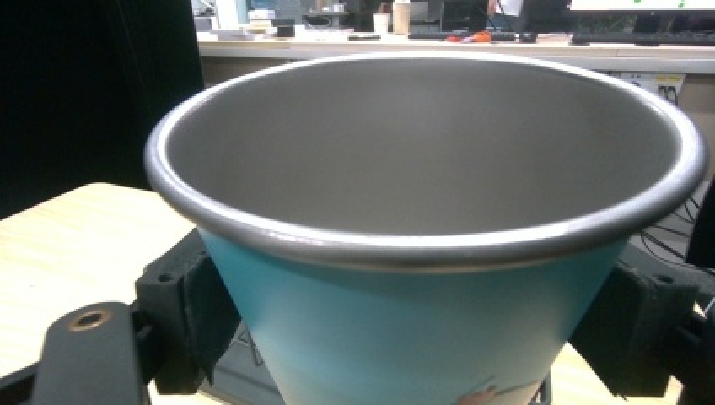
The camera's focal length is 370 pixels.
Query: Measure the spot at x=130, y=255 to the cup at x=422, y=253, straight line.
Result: My estimate is 46.4cm.
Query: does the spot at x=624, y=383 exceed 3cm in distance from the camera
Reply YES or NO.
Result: YES
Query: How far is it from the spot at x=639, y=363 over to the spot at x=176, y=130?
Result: The distance is about 9.7cm.
